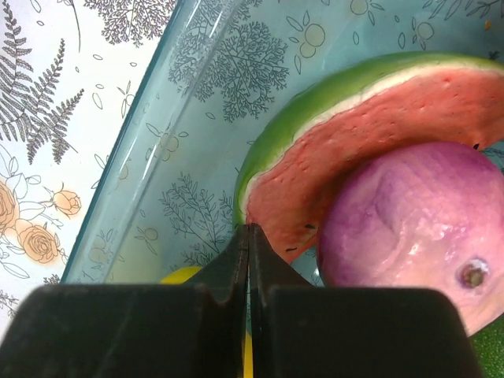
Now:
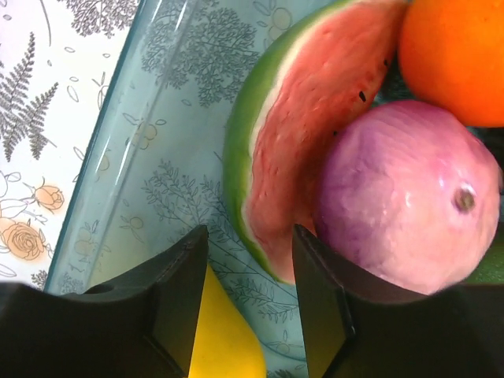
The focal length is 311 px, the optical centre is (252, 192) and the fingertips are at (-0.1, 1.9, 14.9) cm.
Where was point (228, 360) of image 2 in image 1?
out of view
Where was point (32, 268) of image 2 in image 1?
[45, 271]
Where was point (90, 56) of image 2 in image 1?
[117, 64]
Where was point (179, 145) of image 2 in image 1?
[201, 158]
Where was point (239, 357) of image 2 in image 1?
out of view
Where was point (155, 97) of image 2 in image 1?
[181, 109]
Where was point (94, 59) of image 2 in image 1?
[121, 67]
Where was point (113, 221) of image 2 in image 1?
[130, 231]
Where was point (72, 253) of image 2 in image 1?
[86, 260]
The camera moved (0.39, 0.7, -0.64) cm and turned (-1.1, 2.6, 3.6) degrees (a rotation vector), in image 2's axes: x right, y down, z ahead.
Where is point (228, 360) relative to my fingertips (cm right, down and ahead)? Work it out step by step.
Same point in image 1: out of view, so can't triangulate
Estimated depth ≈ 15.5 cm
Right of the camera = (x - centre x) · depth / focal length = (228 - 252) · 15.5 / 311 = -1.2 cm
Down from the camera = (y - centre y) · depth / focal length = (360 - 192) · 15.5 / 311 = 8.4 cm
From the fingertips = (right, down, depth) - fingertips = (-1.2, 8.4, 15.5) - (-0.1, 1.9, 14.9) = (-1.1, 6.5, 0.6) cm
Would the fingertips close on that exact spot? no
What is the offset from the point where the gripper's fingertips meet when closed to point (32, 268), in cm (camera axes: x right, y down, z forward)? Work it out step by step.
Same point in image 1: (45, 271)
Lens distortion: small
With the camera's turn undone = (45, 271) rotated by (1.1, -2.6, -3.6) degrees = (31, 281)
Disparity in y = 281 - 268 = 13 px
Pixels from centre = 281 - 192 = 89 px
Depth = (focal length · move down - pixels from centre · move ahead) / disparity = (311 · 0.7 - 89 · (-0.64)) / 13 = (217.7 - (-56.96)) / 13 = 274.66 / 13 = 21.1 cm
Right of the camera ≈ -15.1 cm
Down from the camera ≈ 5.2 cm
From the fingertips = (right, down, depth) - fingertips = (-15.1, 5.2, 21.1) - (-0.1, 1.9, 14.9) = (-15.0, 3.3, 6.2) cm
Would the fingertips close on that exact spot? no
